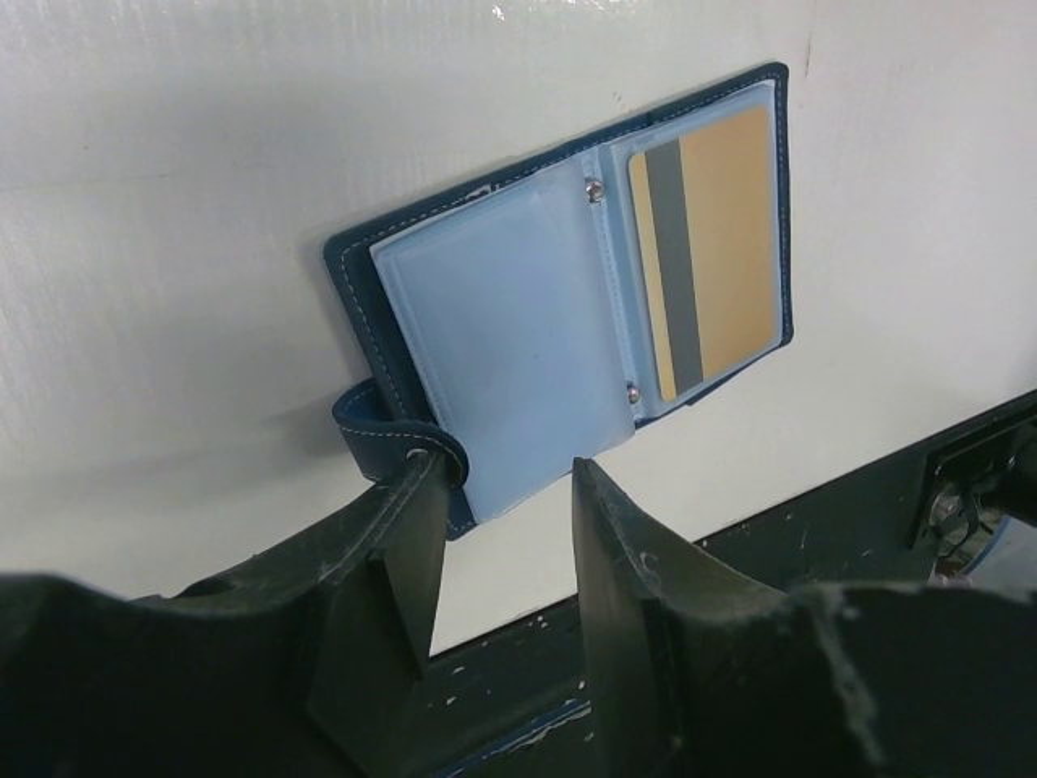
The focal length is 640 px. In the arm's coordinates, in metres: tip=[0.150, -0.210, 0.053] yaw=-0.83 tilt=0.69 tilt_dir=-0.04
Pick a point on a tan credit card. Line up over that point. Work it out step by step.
Tan credit card: pixel (704, 187)
Going straight down, the gripper lands at: (448, 408)
Gap right in the image ≈ 0.089 m
Gap up in the image ≈ 0.056 m
Image right, in the arm's axes = (cos(yaw), sin(yaw)) = (cos(-0.83), sin(-0.83)) = (0.675, -0.738)
Image up, in the arm's axes = (-sin(yaw), cos(yaw)) = (0.738, 0.675)
Move = gap right * image right + gap up * image up = 0.089 * (0.675, -0.738) + 0.056 * (0.738, 0.675) = (0.101, -0.028) m
New position = tip + move = (0.150, -0.210) + (0.101, -0.028) = (0.251, -0.238) m
Length of the move = sqrt(0.101^2 + (-0.028)^2) = 0.105 m
Already lined up (within 0.02 m)? 0.105 >= 0.02, so no
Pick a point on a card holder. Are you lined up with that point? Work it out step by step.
Card holder: pixel (545, 307)
Going straight down, the gripper lands at: (448, 408)
Gap right in the image ≈ 0.032 m
Gap up in the image ≈ 0.025 m
Image right, in the arm's axes = (cos(yaw), sin(yaw)) = (cos(-0.83), sin(-0.83)) = (0.675, -0.738)
Image up, in the arm's axes = (-sin(yaw), cos(yaw)) = (0.738, 0.675)
Move = gap right * image right + gap up * image up = 0.032 * (0.675, -0.738) + 0.025 * (0.738, 0.675) = (0.040, -0.007) m
New position = tip + move = (0.150, -0.210) + (0.040, -0.007) = (0.190, -0.217) m
Length of the move = sqrt(0.040^2 + (-0.007)^2) = 0.041 m
Lined up (within 0.02 m)? 0.041 >= 0.02, so no
